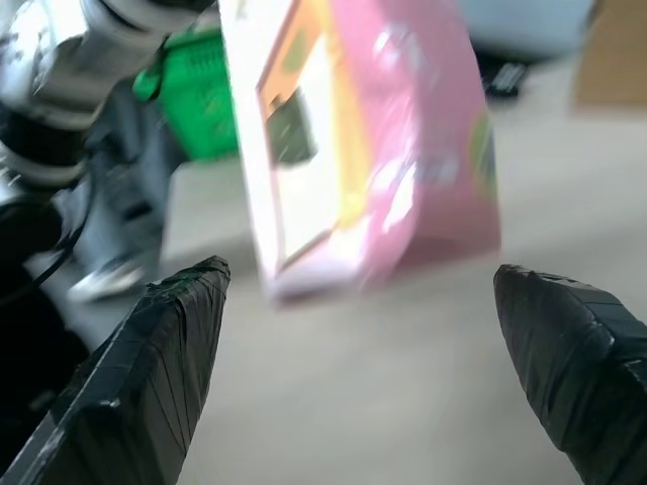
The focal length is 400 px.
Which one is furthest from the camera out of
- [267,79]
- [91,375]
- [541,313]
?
[267,79]

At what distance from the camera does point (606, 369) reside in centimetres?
6.2

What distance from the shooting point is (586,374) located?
0.066 m

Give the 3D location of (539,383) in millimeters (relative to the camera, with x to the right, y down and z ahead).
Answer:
(44, 29, 81)

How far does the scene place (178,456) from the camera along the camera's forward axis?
7.0 centimetres

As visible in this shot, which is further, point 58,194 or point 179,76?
point 179,76

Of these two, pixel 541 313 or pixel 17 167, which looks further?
pixel 17 167

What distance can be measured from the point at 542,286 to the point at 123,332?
0.263 feet

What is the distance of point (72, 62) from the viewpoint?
258 mm

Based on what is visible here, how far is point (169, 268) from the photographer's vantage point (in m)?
0.409

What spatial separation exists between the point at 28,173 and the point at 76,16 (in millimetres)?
133

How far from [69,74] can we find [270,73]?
0.196m

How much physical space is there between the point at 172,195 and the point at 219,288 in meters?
0.494

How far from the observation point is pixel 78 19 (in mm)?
237

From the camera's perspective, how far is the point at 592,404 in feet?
0.213

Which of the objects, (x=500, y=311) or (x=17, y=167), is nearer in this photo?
(x=500, y=311)

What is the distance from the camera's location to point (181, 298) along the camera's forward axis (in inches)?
2.89

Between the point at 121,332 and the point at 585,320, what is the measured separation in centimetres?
7.8

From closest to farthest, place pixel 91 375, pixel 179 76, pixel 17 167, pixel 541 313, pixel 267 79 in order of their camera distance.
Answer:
pixel 91 375 < pixel 541 313 < pixel 267 79 < pixel 17 167 < pixel 179 76

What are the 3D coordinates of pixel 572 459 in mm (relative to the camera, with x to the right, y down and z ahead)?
(45, 39, 71)

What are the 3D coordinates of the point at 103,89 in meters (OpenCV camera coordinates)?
(-0.155, -0.109, 0.282)

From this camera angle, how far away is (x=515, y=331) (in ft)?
0.304
